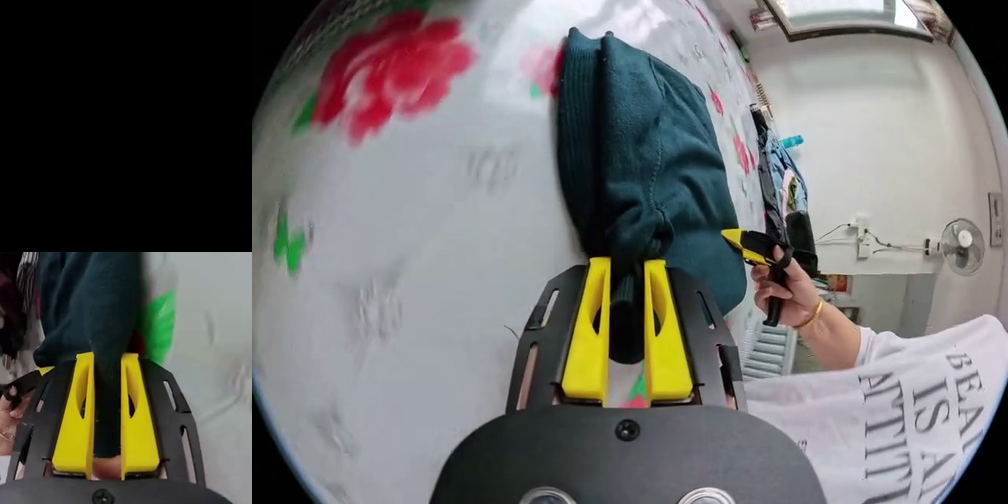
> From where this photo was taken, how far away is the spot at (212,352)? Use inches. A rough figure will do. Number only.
4
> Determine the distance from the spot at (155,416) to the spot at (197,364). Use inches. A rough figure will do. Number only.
2
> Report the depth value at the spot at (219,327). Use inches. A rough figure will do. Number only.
4
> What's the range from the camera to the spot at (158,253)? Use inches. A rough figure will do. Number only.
5
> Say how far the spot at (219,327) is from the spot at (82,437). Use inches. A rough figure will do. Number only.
4
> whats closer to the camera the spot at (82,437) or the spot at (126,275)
spot at (82,437)
